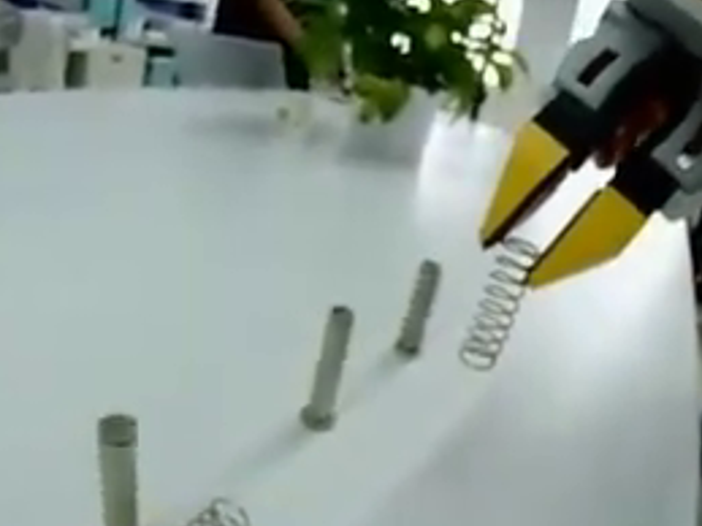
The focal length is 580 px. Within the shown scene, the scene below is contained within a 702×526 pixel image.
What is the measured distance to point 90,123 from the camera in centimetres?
79.2

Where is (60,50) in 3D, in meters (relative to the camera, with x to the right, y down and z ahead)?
(-1.340, -1.017, 2.313)

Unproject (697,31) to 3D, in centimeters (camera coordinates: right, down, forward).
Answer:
(14.0, -9.5, 18.7)

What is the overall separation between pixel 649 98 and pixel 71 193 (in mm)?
474

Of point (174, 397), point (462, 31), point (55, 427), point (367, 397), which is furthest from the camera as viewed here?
point (462, 31)

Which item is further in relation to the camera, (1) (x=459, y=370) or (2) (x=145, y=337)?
(1) (x=459, y=370)

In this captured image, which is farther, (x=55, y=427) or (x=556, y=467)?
(x=556, y=467)

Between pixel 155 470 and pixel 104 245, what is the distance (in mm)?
235

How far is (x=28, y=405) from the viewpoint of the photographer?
0.221m

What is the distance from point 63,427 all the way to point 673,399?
1.254ft

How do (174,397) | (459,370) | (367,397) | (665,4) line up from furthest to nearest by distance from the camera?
(459,370) > (367,397) > (174,397) > (665,4)

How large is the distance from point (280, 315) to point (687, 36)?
27.3cm

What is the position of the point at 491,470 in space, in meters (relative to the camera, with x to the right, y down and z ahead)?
(0.067, 0.097, 0.253)

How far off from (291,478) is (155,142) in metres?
0.625

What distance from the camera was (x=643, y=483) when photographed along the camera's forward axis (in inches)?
10.28

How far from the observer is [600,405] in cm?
32.9

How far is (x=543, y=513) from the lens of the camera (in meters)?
0.230

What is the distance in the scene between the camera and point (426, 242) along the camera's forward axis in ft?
1.833

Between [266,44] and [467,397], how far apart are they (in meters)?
1.362

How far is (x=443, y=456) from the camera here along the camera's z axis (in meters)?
0.257

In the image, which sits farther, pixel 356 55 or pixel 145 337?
pixel 356 55

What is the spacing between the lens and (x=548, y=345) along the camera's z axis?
1.296ft

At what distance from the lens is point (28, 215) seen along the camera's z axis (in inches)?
16.52
